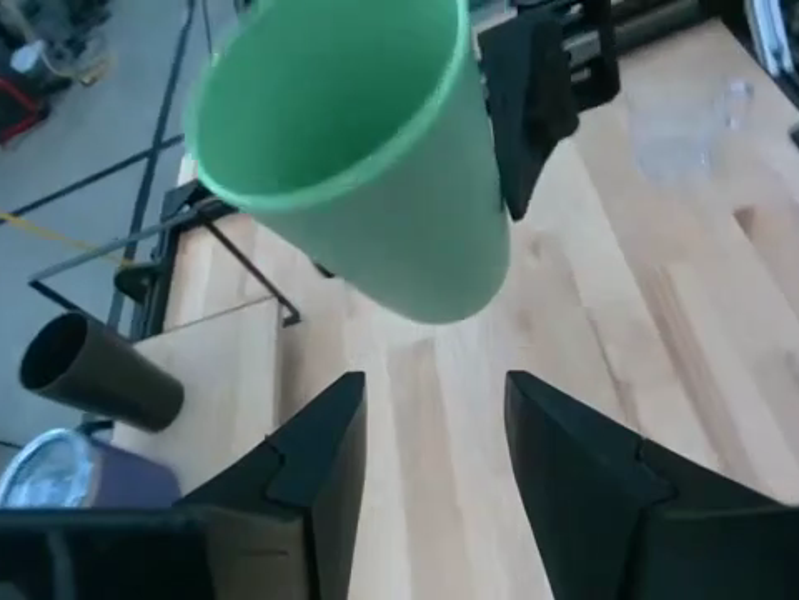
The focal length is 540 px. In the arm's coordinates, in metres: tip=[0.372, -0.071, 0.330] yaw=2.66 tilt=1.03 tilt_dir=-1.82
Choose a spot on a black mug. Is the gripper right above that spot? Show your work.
Black mug: at (87, 369)
Where the gripper would land: below the picture
Error right in the picture ≈ -0.342 m
Error up in the picture ≈ 0.170 m
Picture right, in the arm's axes = (cos(yaw), sin(yaw)) = (cos(2.66), sin(2.66)) = (-0.886, 0.463)
Picture up, in the arm's axes = (-sin(yaw), cos(yaw)) = (-0.463, -0.886)
Move = error right × picture right + error up × picture up = -0.342 × (-0.886, 0.463) + 0.170 × (-0.463, -0.886) = (0.224, -0.309) m
New position = tip + move = (0.372, -0.071) + (0.224, -0.309) = (0.596, -0.380) m
Length of the move = √(0.224² + (-0.309)²) = 0.382 m
Lined up (within 0.02 m)? 0.382 ≥ 0.02, so no
